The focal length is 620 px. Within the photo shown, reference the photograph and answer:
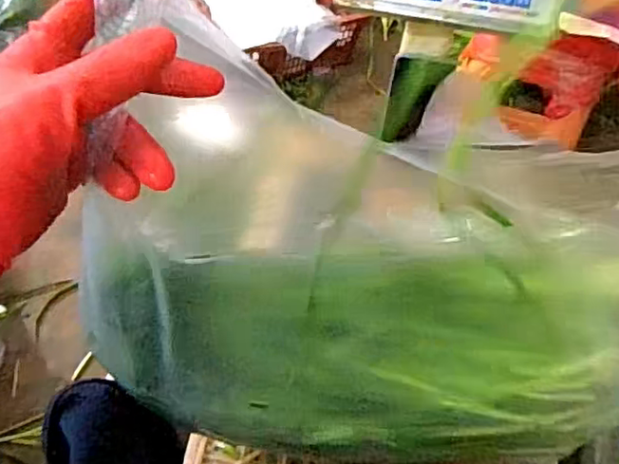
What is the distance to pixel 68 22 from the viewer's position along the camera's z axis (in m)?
0.263

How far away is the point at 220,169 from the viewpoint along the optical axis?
1111 mm

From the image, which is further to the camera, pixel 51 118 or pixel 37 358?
pixel 37 358

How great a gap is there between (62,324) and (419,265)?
59.9 cm

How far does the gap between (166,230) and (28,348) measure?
0.302m

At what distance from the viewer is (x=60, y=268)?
955mm

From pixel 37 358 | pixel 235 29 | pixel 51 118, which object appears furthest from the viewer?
pixel 235 29

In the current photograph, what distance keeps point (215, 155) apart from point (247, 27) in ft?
0.820

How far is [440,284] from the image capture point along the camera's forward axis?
0.581 m

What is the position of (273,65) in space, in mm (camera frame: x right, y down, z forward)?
(-76, -338, 1231)

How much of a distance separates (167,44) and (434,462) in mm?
588

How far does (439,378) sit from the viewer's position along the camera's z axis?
1.842 ft

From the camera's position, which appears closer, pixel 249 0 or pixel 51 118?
pixel 51 118

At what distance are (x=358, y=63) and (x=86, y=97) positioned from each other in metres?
1.094

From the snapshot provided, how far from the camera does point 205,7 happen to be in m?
1.146

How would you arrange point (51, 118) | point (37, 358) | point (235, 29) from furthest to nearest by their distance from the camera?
point (235, 29)
point (37, 358)
point (51, 118)

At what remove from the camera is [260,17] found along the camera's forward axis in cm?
114.9

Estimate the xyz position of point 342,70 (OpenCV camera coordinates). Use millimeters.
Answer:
(63, -333, 1259)

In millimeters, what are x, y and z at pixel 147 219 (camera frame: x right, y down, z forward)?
(-283, -23, 1046)

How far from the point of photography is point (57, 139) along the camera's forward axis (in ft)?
0.736

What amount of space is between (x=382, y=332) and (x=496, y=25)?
353 mm

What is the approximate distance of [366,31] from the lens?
1238 millimetres
